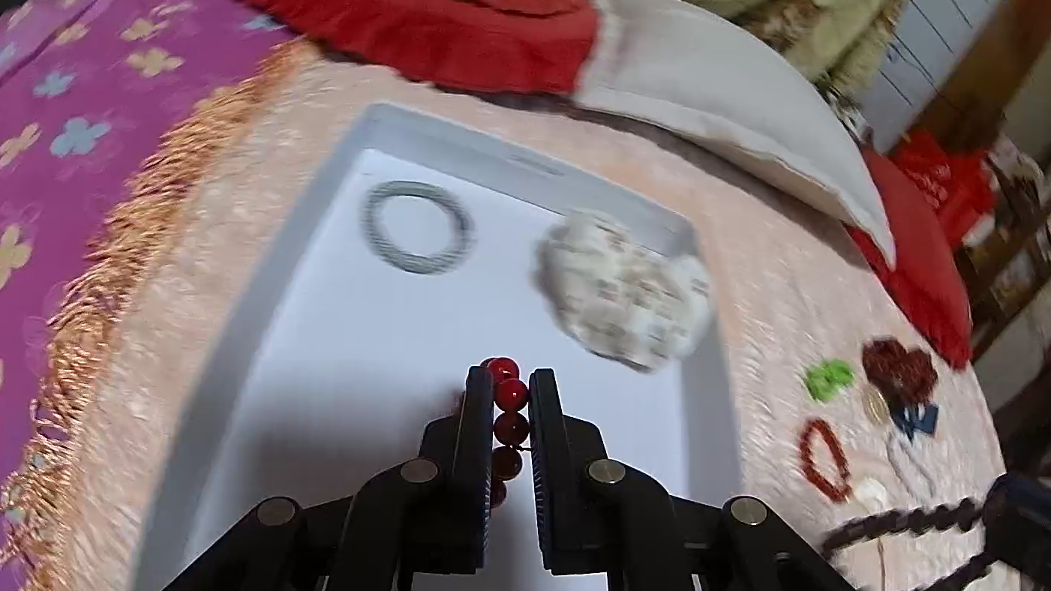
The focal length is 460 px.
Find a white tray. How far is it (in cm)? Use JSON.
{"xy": [364, 137], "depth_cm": 24.0}
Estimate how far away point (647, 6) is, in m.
0.448
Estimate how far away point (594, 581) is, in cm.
15.3
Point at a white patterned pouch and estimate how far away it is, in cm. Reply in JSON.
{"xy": [626, 295], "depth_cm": 20.6}
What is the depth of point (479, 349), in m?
0.201
